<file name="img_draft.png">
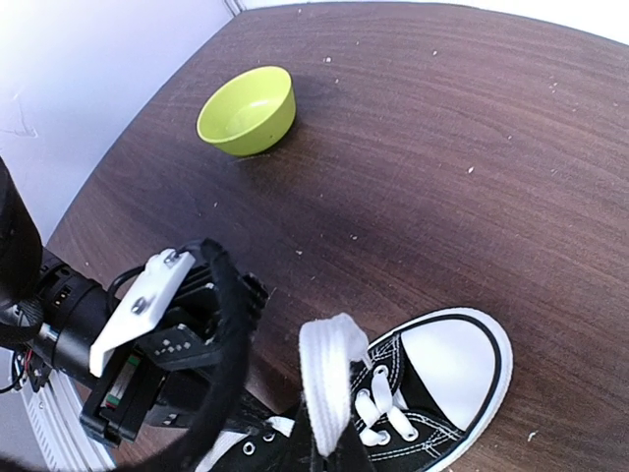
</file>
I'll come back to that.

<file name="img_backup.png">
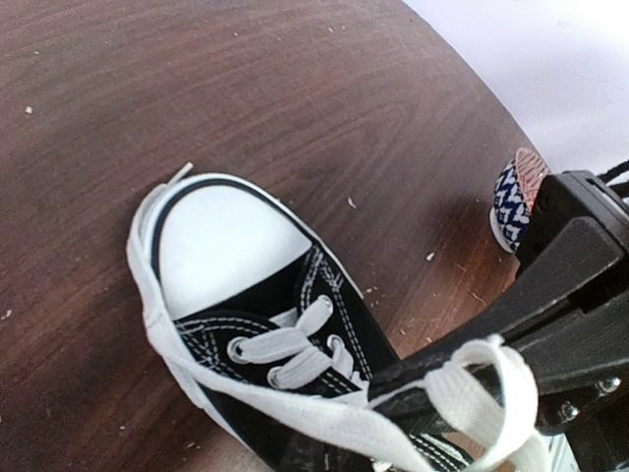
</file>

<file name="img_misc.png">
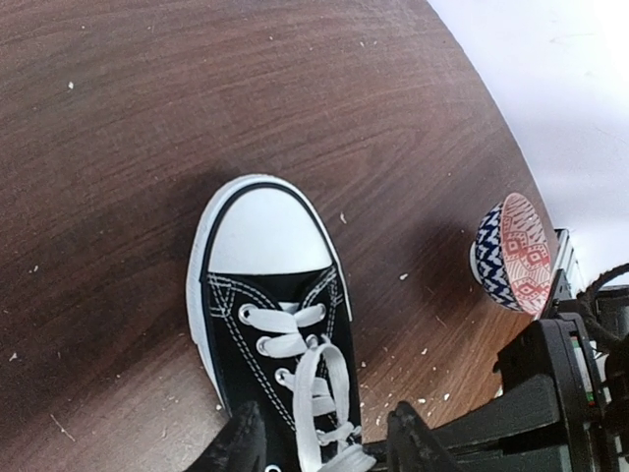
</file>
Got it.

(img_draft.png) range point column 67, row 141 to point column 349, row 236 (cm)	58
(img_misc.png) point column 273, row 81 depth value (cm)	23
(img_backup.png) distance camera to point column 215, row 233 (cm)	12
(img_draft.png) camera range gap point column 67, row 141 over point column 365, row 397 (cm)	32
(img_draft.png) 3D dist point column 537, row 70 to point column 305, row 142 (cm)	27
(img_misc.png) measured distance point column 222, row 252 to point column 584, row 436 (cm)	17
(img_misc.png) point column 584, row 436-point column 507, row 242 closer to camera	point column 584, row 436
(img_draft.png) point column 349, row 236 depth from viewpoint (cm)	27
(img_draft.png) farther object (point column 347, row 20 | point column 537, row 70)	point column 347, row 20
